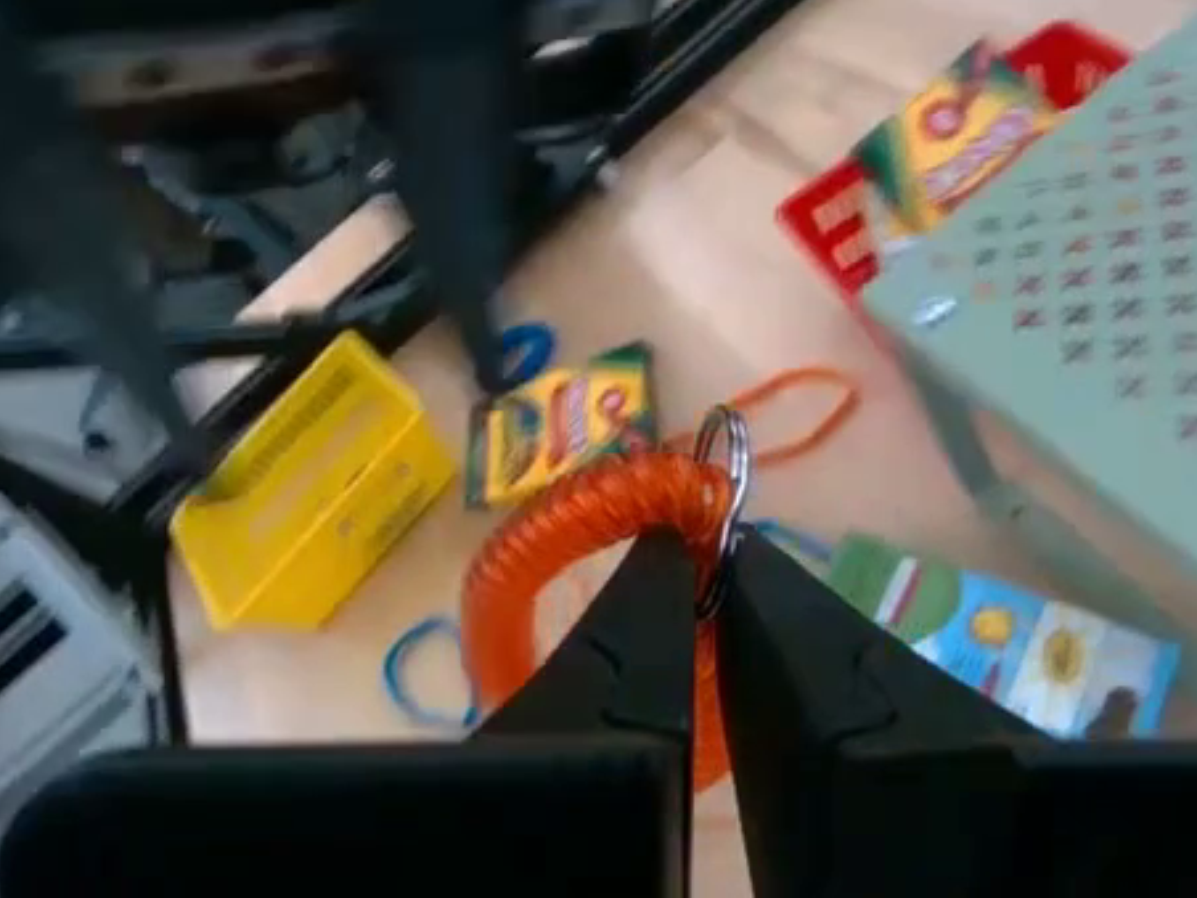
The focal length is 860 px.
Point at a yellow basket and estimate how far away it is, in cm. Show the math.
Position in the image: (340, 504)
Edge pixels: (207, 607), (412, 393)
Apparent size = √((412 − 207)² + (607 − 393)²) = 296 px
True size ≈ 15.8 cm
Depth = focal length × true size / apparent size = 860 × 15.8 / 296 = 45.9 cm
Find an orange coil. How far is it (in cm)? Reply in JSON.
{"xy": [650, 488], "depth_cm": 10.4}
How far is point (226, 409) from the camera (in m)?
0.61
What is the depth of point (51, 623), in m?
0.59
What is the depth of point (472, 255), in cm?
12.9
